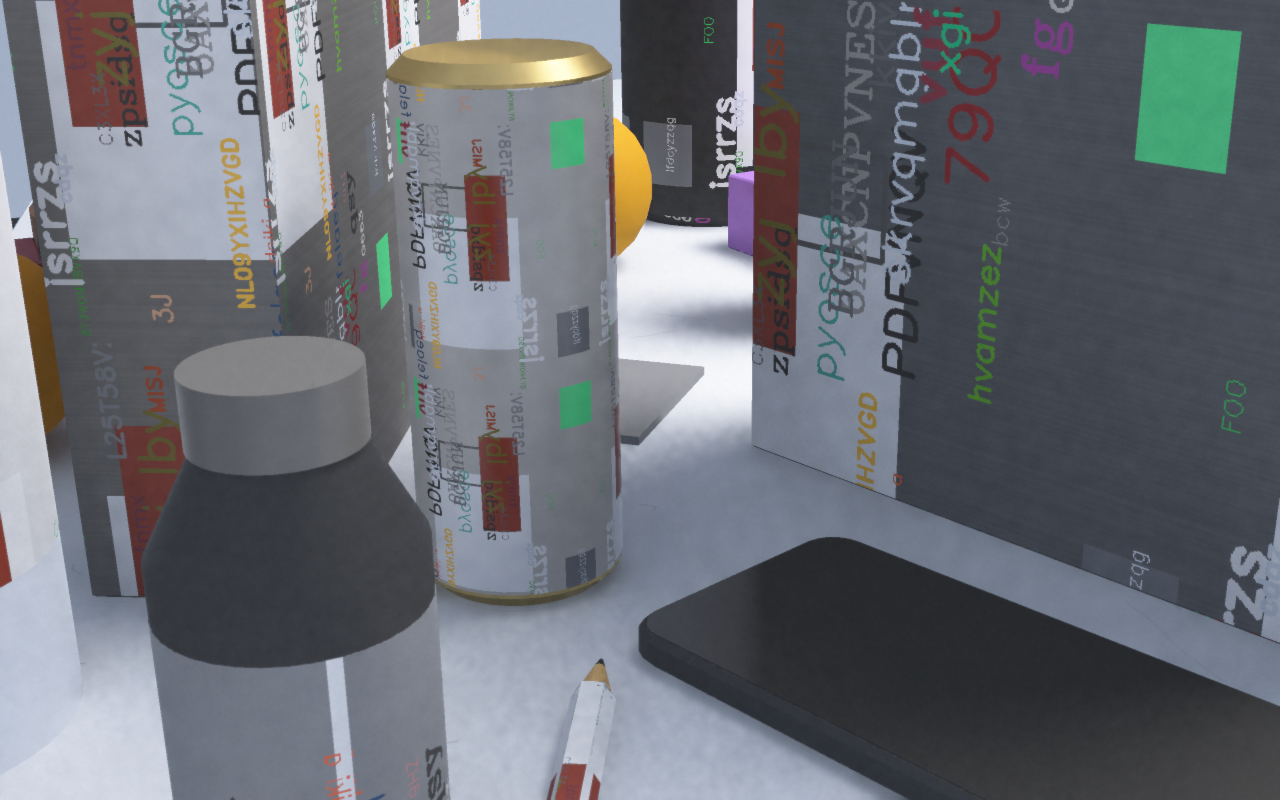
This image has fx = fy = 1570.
Check whether the distance from the camera to the bottle at (292, 589) exceeds 20 centimeters. Return JSON.
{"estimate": true}

Check whether the distance from the camera to the spot at (360, 321) exceeds 60 centimeters. Return JSON.
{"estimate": false}

Check whether the distance from the camera to the can at (510, 311) exceeds 75 centimeters. Return JSON.
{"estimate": false}

